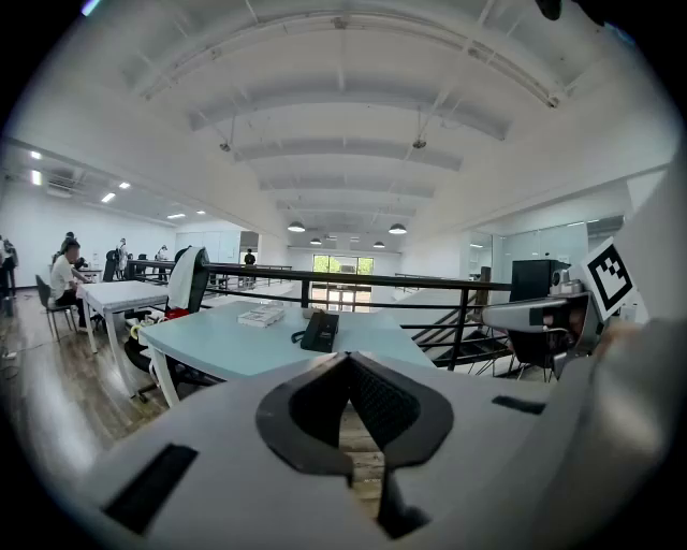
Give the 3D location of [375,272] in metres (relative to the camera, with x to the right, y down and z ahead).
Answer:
(1.403, -0.088, 7.455)

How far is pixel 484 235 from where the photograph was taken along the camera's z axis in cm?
382.7

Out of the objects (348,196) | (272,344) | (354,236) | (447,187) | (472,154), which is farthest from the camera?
(354,236)

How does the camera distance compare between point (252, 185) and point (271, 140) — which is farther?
point (252, 185)

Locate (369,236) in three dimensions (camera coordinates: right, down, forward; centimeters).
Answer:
(114.5, -172.8, 733.4)

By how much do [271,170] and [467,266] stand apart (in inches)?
235.89

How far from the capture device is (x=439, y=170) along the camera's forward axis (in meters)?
3.36

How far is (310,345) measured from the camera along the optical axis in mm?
561

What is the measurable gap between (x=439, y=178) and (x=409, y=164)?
103.8 centimetres

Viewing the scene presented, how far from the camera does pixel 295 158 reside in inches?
135.08

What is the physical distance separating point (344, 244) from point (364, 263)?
4.303ft

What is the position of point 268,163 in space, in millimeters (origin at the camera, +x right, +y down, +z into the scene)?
(-2000, -2909, 3560)

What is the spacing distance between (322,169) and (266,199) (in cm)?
235.2

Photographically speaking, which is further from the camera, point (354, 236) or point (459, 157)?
point (354, 236)

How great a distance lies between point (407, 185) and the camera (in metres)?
4.22

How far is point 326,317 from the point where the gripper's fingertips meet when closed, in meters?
0.61

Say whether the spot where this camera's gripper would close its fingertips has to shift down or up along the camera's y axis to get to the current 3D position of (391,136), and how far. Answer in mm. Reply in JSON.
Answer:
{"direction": "up", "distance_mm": 2895}

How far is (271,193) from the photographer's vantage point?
4.92 metres

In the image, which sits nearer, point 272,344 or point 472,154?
point 272,344

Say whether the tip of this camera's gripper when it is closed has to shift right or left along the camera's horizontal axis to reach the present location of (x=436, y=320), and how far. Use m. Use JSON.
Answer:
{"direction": "right", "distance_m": 1.740}

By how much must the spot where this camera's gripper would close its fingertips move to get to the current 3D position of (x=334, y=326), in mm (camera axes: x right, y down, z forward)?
(-52, 163, 548)

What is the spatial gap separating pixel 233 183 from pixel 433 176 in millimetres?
5286

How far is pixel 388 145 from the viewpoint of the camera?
2.98m

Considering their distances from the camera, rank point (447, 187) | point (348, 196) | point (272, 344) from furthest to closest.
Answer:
point (348, 196)
point (447, 187)
point (272, 344)

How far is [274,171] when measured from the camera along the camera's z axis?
3.88 m

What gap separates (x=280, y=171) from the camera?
3.91 m

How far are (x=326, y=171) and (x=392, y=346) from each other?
15.274 feet
